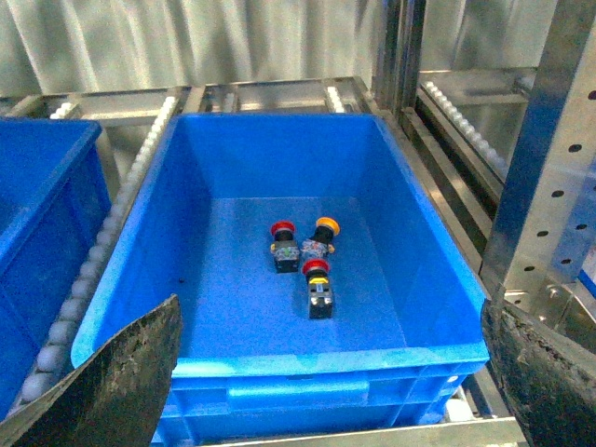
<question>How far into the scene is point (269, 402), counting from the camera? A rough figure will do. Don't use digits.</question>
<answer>twenty-nine centimetres</answer>
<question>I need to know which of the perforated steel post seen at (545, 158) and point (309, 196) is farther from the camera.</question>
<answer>point (309, 196)</answer>
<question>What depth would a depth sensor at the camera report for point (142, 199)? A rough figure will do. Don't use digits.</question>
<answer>forty-two centimetres</answer>
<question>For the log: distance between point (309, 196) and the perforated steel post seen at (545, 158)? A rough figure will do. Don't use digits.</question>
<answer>forty-one centimetres</answer>
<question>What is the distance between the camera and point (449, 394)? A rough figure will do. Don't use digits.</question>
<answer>thirty-four centimetres</answer>
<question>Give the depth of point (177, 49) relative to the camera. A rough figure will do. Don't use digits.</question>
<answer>ninety-eight centimetres</answer>
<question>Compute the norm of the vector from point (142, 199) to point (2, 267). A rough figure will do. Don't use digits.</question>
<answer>sixteen centimetres</answer>
